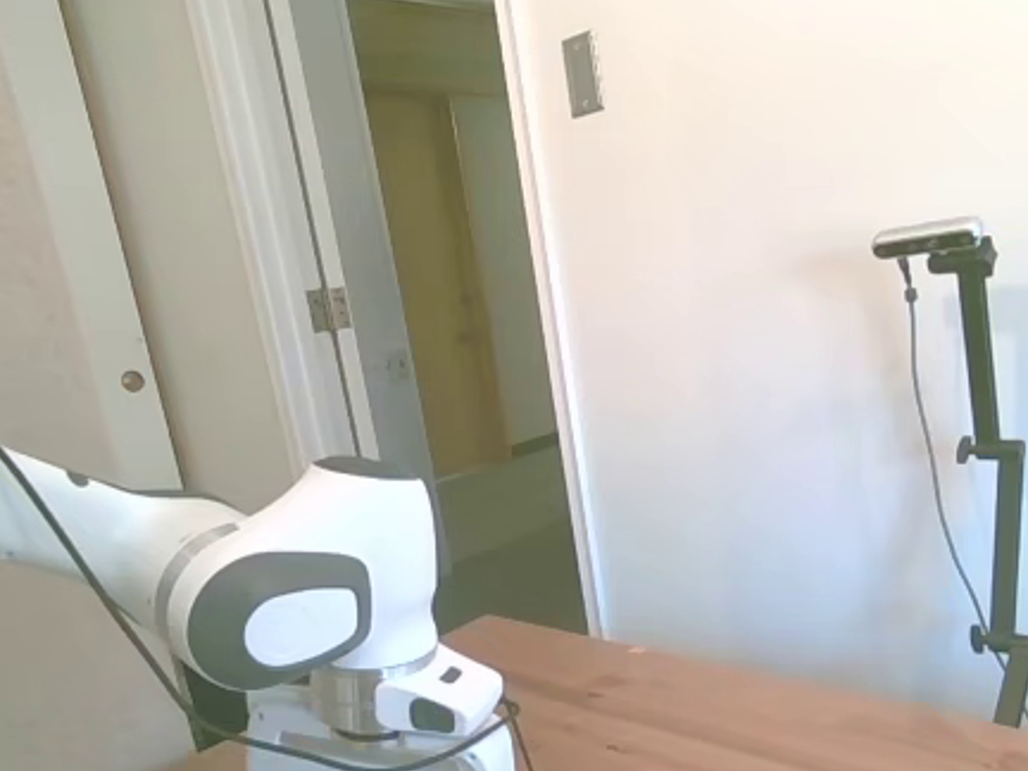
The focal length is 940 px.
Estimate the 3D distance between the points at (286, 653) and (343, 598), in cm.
4.5
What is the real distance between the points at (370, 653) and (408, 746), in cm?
8.1
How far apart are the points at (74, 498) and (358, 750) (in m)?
0.248
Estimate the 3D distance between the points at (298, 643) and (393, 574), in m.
0.077
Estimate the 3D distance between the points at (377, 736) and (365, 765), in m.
0.035
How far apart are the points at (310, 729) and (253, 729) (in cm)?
4.7
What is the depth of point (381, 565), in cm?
59.6
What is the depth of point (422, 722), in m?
0.622
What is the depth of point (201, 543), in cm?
55.5
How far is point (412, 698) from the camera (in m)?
0.618
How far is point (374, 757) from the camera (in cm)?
66.1
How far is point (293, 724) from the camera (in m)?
0.667
